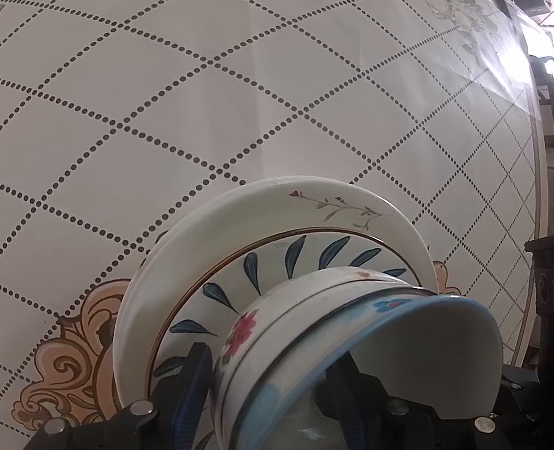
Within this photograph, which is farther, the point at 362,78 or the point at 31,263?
the point at 362,78

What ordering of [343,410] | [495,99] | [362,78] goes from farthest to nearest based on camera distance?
[495,99]
[362,78]
[343,410]

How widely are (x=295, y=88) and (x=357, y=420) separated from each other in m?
0.176

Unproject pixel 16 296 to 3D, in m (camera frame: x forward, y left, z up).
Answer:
(0.126, 0.153, -0.035)

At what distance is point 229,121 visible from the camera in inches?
6.50

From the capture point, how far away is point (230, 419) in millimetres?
76

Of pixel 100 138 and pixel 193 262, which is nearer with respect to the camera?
pixel 193 262

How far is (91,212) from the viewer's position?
0.467 ft

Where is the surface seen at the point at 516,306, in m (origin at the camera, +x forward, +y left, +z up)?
(0.316, -0.335, -0.097)

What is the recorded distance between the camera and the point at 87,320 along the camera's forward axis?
14.4 centimetres

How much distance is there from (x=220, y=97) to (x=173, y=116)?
0.094 feet

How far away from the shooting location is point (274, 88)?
0.565ft

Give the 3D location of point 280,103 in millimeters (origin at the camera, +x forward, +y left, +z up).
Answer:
(174, -2, 74)

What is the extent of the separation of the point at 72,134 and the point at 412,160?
0.228 metres

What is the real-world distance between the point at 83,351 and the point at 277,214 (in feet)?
0.458

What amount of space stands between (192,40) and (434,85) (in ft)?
0.640

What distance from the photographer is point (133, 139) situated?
0.147 m

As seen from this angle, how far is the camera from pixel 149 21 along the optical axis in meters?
0.141

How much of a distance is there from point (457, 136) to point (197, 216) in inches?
9.45

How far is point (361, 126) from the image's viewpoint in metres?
0.196

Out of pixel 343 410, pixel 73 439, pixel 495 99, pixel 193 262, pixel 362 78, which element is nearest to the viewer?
pixel 73 439

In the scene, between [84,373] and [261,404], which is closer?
[261,404]

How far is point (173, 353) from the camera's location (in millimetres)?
120
